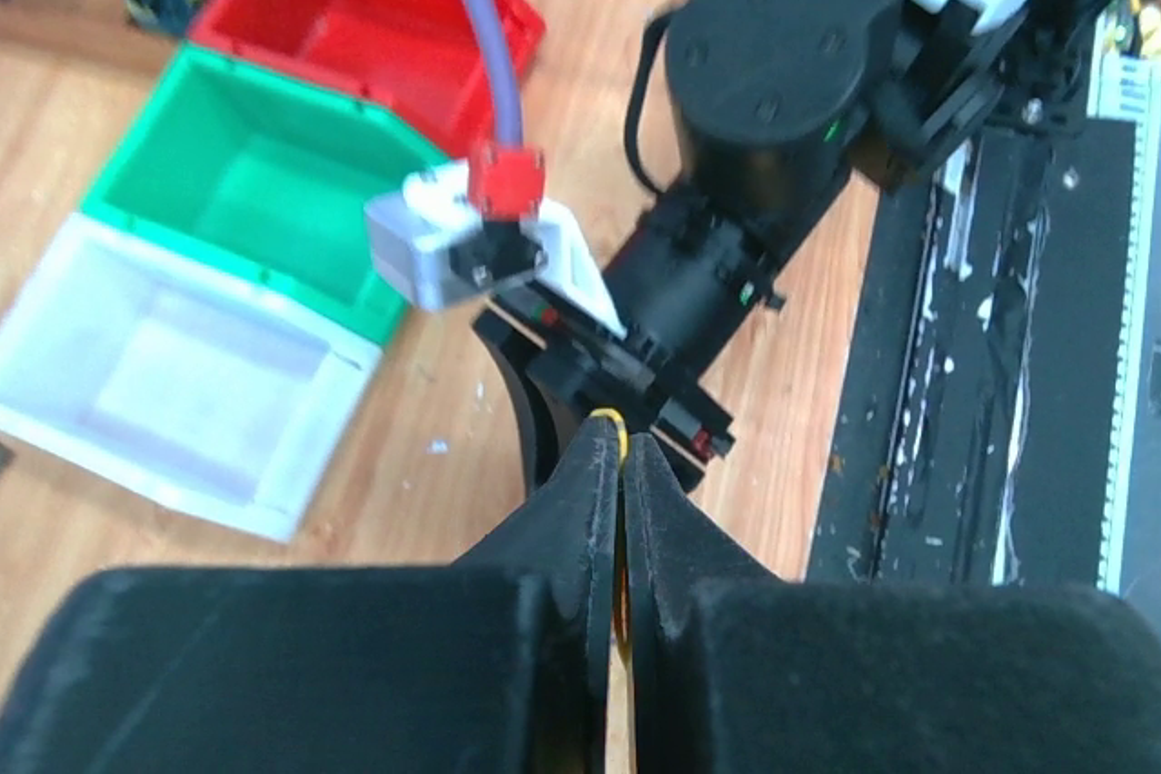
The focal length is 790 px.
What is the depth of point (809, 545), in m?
0.45
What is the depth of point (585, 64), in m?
0.54
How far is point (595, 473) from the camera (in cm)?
11.6
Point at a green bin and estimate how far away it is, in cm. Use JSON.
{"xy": [255, 160], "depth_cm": 52.9}
